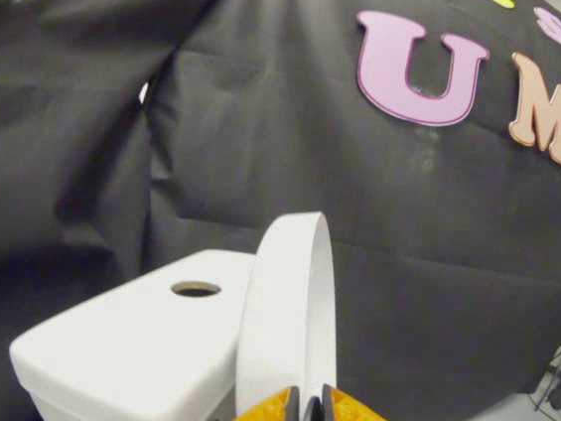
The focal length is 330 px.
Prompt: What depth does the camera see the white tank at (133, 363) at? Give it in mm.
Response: It's 144 millimetres away.

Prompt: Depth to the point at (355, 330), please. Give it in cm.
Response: 63 centimetres, roughly.

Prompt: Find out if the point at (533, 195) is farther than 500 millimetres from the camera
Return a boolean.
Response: true

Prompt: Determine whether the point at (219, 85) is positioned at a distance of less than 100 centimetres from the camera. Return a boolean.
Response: true

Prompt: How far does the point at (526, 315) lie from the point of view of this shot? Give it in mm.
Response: That's 672 millimetres.

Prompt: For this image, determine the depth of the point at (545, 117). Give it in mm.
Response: I'd say 616 millimetres.

